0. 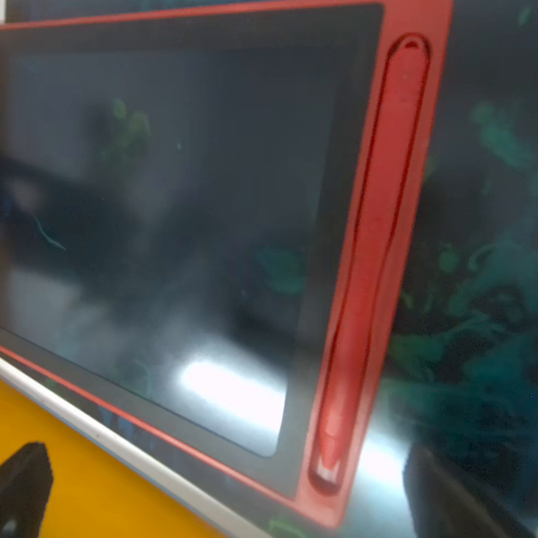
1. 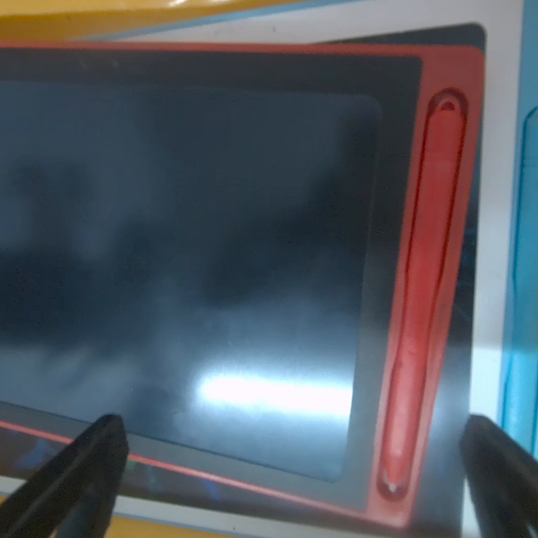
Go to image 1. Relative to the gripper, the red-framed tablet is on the left.
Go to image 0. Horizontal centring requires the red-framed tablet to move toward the right.
